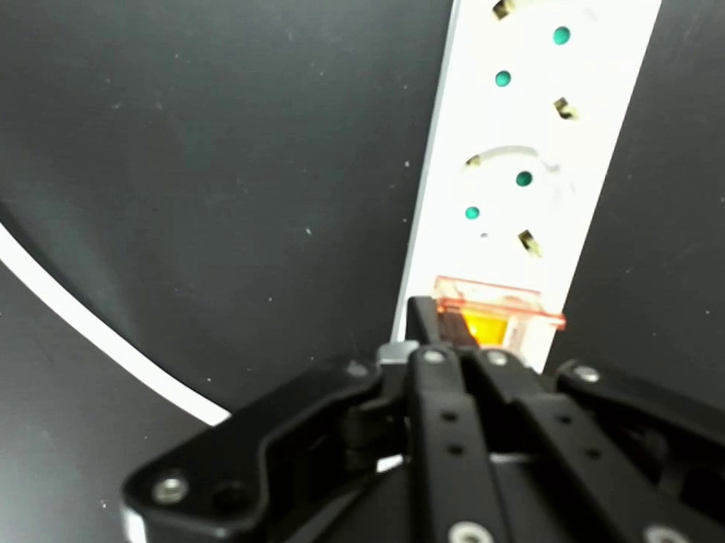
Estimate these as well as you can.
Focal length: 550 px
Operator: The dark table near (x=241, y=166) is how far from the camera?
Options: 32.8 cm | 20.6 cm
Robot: 20.6 cm
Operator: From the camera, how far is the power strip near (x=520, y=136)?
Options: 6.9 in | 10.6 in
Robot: 6.9 in
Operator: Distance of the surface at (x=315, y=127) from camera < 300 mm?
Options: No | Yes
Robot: Yes
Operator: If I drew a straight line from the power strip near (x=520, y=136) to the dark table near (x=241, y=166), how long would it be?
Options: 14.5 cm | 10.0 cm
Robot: 10.0 cm
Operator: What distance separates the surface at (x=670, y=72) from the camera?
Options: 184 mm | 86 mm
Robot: 184 mm
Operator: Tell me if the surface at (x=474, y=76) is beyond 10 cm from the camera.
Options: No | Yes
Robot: Yes
